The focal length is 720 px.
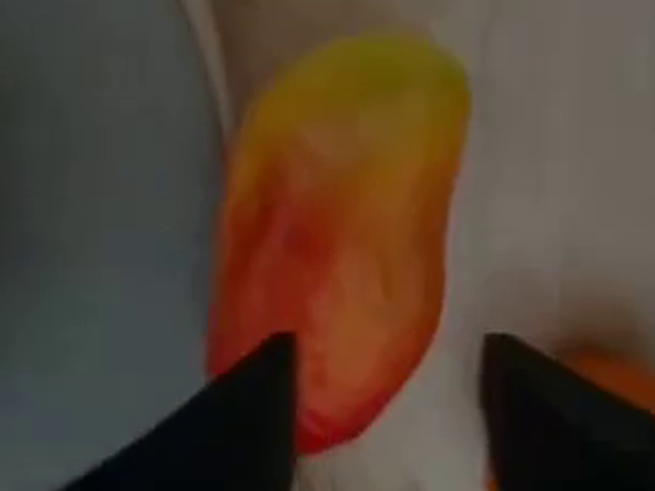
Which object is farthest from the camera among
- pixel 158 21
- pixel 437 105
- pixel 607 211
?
pixel 607 211

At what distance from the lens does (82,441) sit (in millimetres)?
257

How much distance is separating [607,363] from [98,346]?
0.166 meters

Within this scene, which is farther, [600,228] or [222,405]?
[600,228]

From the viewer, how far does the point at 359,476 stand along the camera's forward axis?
268 millimetres

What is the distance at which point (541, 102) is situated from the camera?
19.9 cm

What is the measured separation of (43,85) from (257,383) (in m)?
0.140

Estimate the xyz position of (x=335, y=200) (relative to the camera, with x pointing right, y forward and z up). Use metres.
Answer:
(0.002, 0.151, 0.010)

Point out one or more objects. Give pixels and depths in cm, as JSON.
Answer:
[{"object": "red-yellow fruit", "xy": [333, 242], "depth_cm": 15.2}]

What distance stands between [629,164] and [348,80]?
0.335ft

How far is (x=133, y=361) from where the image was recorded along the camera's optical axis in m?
0.240

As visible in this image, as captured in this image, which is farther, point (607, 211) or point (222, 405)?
point (607, 211)

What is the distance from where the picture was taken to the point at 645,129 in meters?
0.203

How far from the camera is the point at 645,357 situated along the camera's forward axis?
243 mm

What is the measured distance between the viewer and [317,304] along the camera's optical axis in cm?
15.4

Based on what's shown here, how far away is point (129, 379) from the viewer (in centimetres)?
24.4

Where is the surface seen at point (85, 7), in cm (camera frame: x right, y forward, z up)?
(-6.2, 18.5, 6.1)

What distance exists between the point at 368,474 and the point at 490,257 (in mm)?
100
